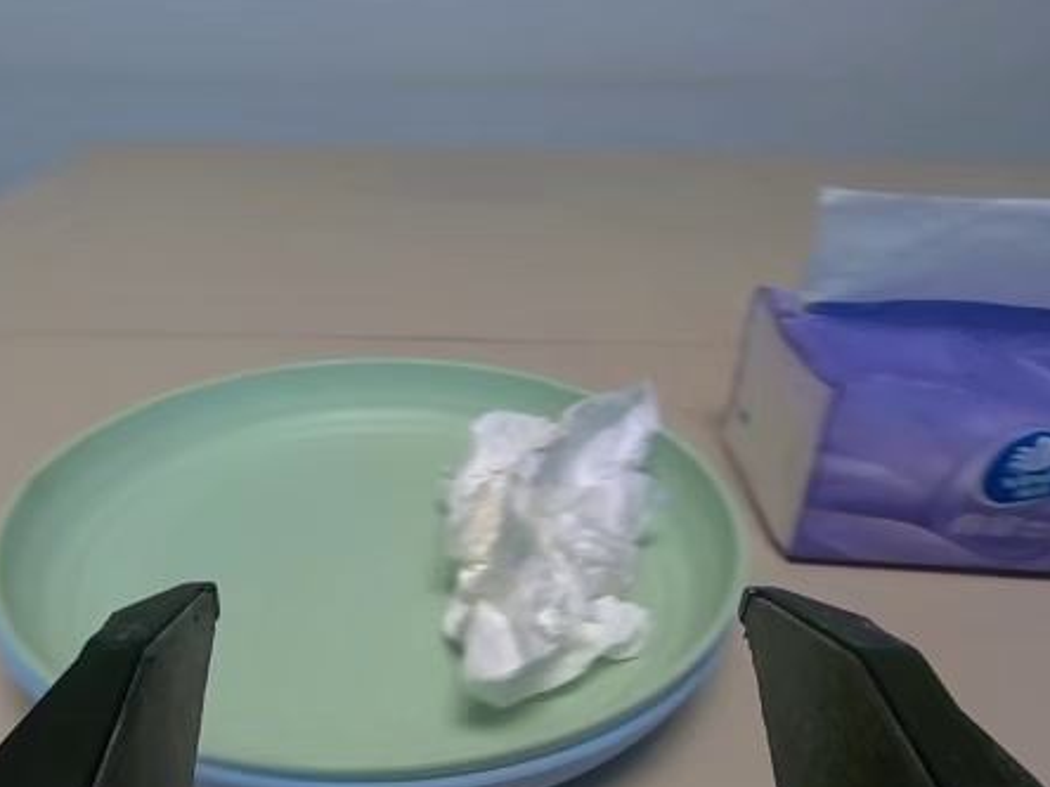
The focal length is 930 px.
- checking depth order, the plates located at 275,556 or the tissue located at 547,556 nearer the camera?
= tissue
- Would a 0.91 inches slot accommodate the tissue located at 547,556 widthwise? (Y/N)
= N.
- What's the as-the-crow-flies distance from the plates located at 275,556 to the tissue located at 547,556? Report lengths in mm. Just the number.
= 89
